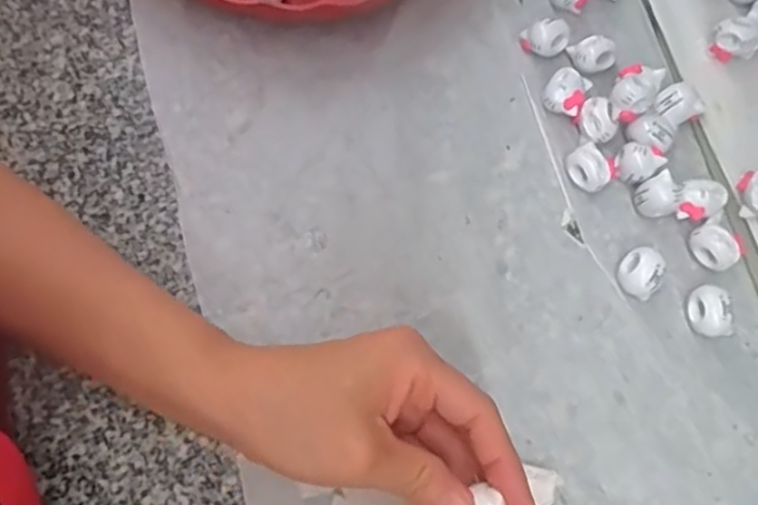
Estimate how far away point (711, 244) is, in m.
0.345
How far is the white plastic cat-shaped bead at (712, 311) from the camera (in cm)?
34.4
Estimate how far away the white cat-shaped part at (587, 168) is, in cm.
36.7
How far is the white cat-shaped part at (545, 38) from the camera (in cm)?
38.8
